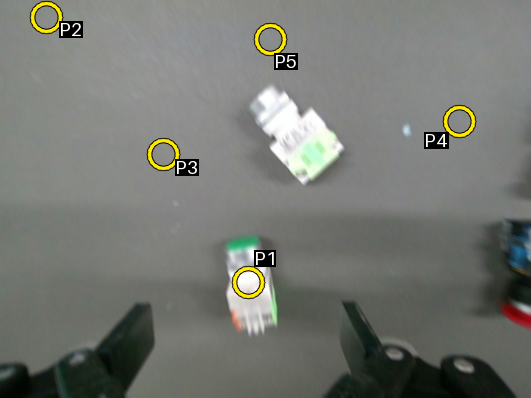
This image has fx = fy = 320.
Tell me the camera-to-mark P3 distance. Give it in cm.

Looks like 23.7 centimetres.

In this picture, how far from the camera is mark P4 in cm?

Close to 22.8 centimetres.

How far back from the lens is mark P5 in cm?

It's roughly 21.9 centimetres from the lens.

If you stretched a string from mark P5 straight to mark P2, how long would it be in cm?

15.4 centimetres or so.

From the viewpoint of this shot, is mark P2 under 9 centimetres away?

No.

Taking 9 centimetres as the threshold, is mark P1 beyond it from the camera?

Yes.

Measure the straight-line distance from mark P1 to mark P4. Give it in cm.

Close to 18.9 centimetres.

